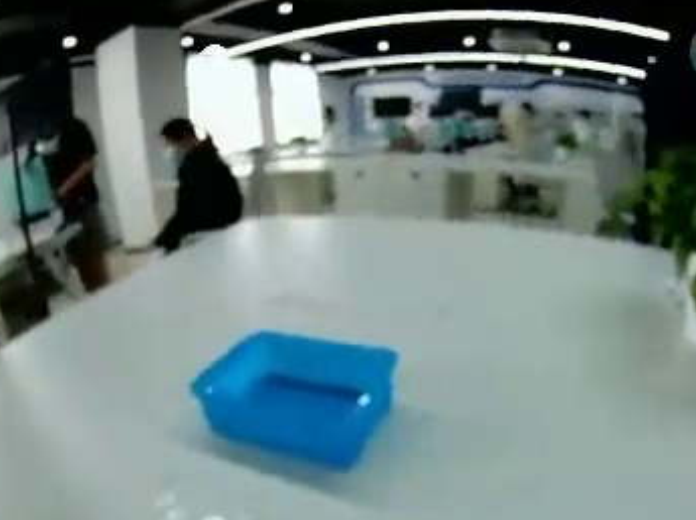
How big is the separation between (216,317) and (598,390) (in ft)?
1.704

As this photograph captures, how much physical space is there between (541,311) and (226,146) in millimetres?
4749

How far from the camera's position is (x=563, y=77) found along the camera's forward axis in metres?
4.451

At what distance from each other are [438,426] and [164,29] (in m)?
4.322

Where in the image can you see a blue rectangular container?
[293,396]

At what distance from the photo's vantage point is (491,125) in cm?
450.5

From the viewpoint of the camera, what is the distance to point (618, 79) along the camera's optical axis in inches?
163.01

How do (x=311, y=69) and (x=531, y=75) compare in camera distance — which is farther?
(x=311, y=69)

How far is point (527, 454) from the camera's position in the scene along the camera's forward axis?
315 millimetres

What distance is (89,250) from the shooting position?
2200mm

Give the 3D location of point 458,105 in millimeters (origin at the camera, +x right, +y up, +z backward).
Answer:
(1281, 1887, -4778)

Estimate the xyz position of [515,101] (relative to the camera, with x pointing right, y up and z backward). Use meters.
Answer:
(1.889, 1.920, -4.494)

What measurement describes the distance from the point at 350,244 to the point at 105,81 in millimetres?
3808

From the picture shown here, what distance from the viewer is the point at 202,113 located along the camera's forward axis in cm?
440.7

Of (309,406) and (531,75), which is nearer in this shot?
(309,406)

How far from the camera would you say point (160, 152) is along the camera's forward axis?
364.5 centimetres

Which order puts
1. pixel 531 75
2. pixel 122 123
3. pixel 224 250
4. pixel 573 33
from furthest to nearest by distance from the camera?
pixel 531 75, pixel 573 33, pixel 122 123, pixel 224 250

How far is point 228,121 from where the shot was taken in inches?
187.22
